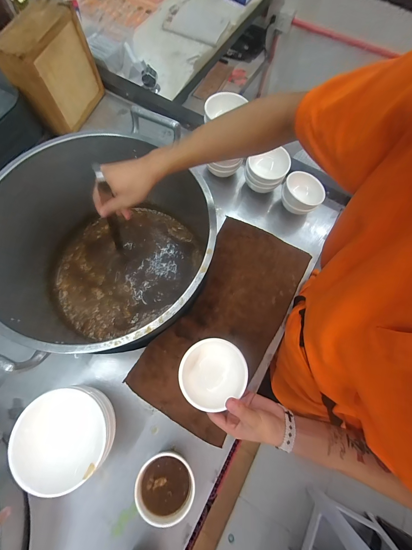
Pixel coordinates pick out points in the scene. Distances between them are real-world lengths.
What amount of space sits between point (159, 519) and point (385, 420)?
0.381 metres

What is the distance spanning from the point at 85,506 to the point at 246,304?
0.488 meters

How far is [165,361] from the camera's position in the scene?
0.509 m

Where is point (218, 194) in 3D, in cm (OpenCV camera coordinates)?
(3.4, -21.8, 65.1)

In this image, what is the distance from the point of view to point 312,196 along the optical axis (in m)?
0.613

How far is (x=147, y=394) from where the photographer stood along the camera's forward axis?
1.597ft

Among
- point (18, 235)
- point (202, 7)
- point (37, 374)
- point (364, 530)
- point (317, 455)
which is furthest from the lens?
point (364, 530)

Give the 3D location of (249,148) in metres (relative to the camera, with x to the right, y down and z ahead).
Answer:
(0.069, -0.203, 0.383)

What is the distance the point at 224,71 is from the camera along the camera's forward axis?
123.9 centimetres

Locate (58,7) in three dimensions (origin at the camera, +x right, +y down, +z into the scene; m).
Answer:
(-0.329, -0.597, 0.532)

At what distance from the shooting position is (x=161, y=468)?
41.8 cm

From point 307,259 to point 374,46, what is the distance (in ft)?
4.924

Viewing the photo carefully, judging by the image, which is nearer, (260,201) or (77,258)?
(260,201)

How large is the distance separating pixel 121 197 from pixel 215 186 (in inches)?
13.21

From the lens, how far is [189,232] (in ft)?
2.562

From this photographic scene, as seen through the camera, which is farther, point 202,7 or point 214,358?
point 202,7

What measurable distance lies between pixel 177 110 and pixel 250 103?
0.441 m

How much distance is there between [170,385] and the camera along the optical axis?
0.486 metres

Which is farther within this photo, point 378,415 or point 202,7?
point 202,7

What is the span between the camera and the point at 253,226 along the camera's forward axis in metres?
0.628

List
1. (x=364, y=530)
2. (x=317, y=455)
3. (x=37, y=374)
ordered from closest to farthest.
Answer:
(x=317, y=455)
(x=37, y=374)
(x=364, y=530)

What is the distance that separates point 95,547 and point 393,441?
524mm

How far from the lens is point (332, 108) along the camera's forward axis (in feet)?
0.890
